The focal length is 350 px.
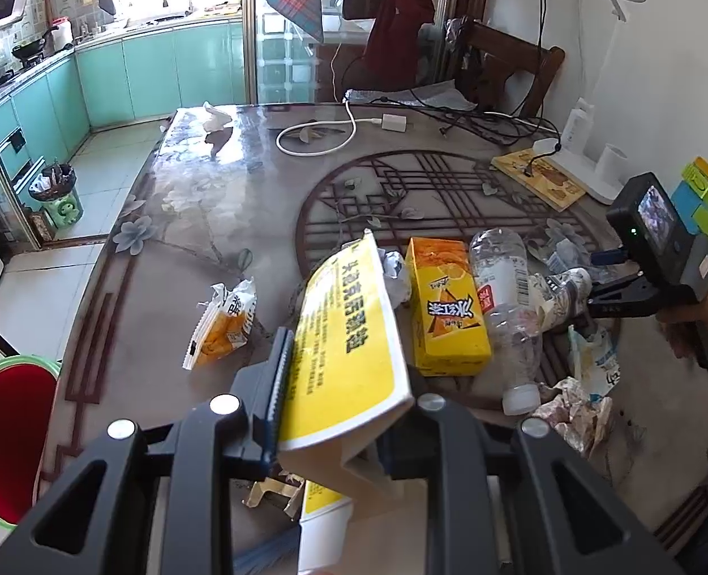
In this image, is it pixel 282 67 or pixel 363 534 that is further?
pixel 282 67

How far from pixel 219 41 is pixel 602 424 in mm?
2693

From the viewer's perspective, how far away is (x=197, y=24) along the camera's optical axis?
1.702m

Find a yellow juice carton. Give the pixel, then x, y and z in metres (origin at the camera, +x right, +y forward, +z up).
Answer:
(446, 313), at (0.076, 0.281, -0.022)

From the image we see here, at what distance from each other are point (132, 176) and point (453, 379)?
207.6 cm

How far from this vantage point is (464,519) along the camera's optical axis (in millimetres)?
48

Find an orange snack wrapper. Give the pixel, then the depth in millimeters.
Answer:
(222, 324), 260 millimeters

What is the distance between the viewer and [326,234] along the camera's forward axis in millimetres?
385

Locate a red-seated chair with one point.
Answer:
[11,431]

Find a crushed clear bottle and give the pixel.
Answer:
[509,302]

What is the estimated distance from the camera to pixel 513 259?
11.57 inches

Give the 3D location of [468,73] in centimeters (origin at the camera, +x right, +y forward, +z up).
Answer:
(38.2, 91.8, 66.9)

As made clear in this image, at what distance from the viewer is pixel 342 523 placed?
0.326 feet

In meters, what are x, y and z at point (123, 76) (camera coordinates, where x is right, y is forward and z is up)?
(-1.694, 1.792, 1.523)

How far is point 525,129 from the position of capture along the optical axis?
26.77 inches

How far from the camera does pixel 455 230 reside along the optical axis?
0.412 metres

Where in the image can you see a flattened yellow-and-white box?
(344, 324)

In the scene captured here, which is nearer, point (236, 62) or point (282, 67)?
point (282, 67)

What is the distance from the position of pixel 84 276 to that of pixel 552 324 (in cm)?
162.3

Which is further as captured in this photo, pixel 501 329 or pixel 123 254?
pixel 123 254

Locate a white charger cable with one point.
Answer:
(316, 135)

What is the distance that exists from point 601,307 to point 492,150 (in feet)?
1.320

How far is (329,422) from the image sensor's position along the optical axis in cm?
7.4
